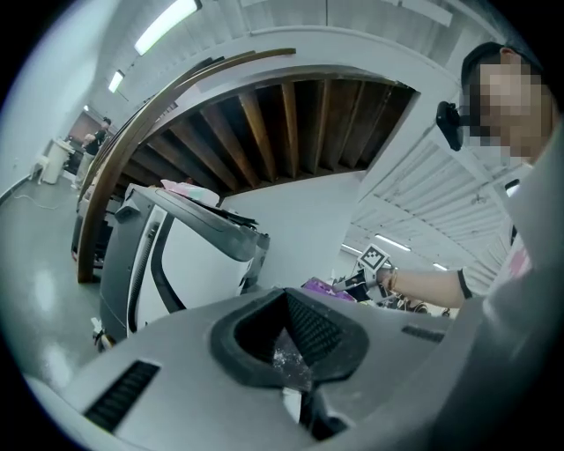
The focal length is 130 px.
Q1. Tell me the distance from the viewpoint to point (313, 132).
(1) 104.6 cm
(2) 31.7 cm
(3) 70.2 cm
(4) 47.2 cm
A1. 1

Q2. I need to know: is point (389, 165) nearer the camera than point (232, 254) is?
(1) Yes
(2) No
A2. 2

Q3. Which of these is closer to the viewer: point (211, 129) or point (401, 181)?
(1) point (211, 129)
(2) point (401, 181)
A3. 1

